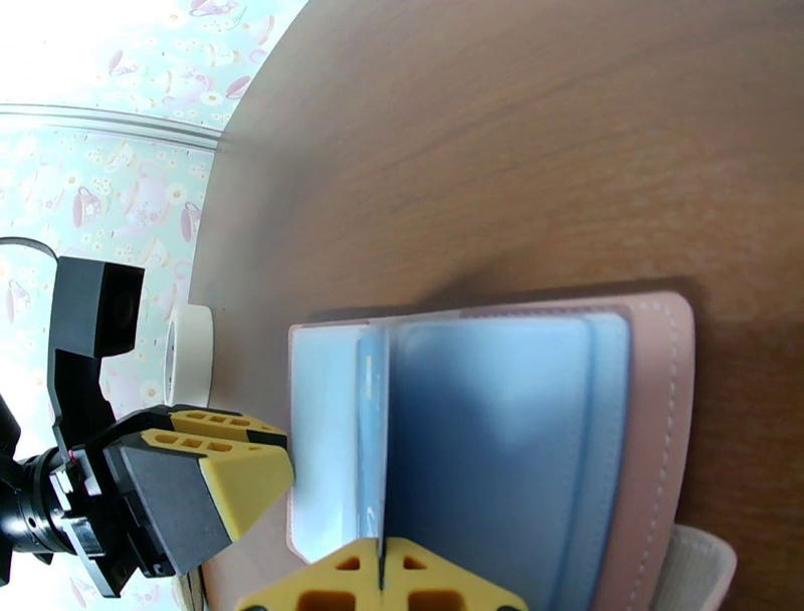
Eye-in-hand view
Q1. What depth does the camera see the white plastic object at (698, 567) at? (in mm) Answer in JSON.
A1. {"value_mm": 51}

